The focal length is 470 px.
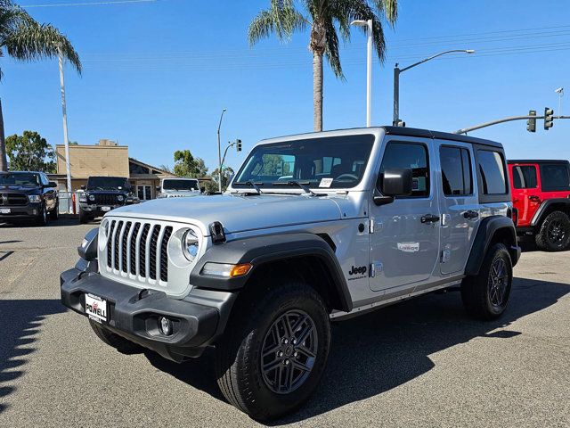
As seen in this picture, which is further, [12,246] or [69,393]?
[12,246]

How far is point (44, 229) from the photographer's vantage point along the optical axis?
48.1 feet

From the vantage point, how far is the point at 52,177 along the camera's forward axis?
148ft

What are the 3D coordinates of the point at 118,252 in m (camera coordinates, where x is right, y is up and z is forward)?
(-1.19, -0.28, 3.34)

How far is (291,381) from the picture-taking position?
311 centimetres

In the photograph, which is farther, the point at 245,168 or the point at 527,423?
the point at 245,168

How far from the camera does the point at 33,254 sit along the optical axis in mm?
9719

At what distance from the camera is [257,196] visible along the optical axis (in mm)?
4004

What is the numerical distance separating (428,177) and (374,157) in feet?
2.77

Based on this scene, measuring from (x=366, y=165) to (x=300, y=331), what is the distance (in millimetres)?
1453

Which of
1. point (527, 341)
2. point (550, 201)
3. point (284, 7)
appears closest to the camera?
point (527, 341)

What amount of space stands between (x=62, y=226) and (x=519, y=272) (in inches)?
543

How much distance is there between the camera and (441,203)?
4.44 metres

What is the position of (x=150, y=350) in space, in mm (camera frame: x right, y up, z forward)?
(-1210, -1226, 4180)

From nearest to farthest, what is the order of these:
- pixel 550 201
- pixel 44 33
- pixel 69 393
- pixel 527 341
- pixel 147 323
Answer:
pixel 147 323 → pixel 69 393 → pixel 527 341 → pixel 550 201 → pixel 44 33

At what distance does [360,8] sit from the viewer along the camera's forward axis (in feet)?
56.3

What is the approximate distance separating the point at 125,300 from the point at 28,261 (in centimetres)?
712

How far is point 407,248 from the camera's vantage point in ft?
13.2

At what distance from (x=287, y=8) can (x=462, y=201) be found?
1348 cm

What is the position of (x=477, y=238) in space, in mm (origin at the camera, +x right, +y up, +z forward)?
(2037, -259, 4922)

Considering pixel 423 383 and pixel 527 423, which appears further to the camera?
pixel 423 383

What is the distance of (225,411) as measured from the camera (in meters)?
3.11

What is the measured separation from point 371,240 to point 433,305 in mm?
2829
